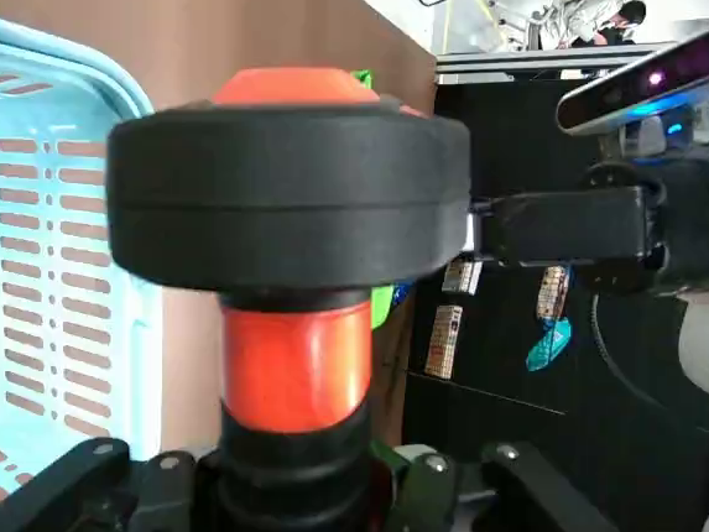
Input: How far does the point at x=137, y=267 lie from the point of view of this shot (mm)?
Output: 83 mm
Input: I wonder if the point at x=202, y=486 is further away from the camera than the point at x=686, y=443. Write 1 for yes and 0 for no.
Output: 0
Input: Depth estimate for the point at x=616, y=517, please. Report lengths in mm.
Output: 1117 mm
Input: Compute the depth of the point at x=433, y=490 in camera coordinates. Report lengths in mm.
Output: 104 mm
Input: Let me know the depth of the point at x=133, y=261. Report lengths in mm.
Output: 83 mm
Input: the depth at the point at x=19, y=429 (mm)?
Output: 387 mm
